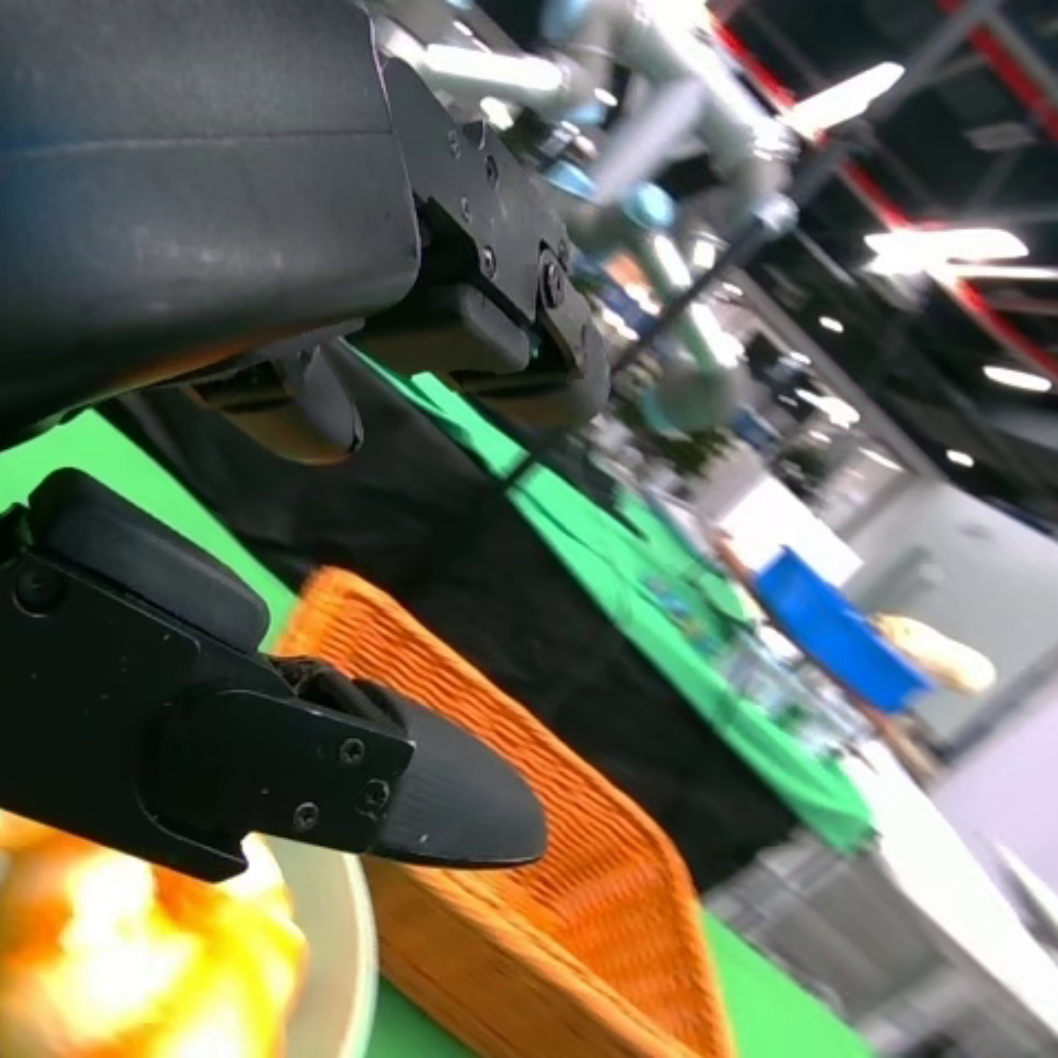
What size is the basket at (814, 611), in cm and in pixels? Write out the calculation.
Real size ≈ 23.4 cm
Opposite edges: (765, 569), (906, 699)
Apparent size = √((906 - 765)² + (699 - 569)²) = 192 px
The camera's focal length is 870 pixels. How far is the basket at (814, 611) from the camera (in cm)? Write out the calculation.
Depth = focal length × real size / apparent size = 870 × 23.4 / 192 = 106.0 cm
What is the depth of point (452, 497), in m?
0.982
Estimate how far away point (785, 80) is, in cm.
373.6
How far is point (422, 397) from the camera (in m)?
0.981
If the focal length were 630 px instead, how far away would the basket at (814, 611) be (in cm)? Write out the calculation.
Depth = focal length × real size / apparent size = 630 × 23.4 / 192 = 76.8 cm
